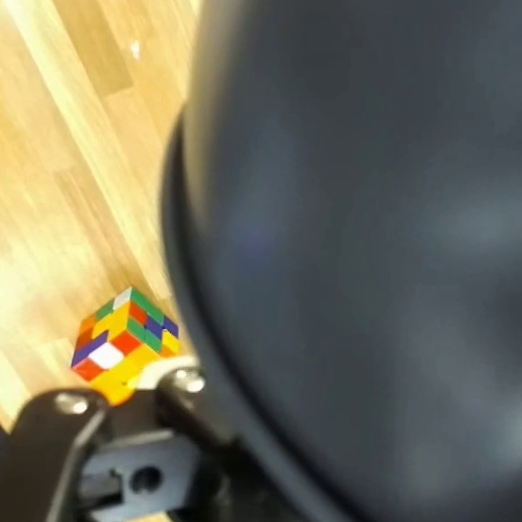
The cube is approximately 0.075 m in width.
From the lens, the cube is about 0.485 m away.
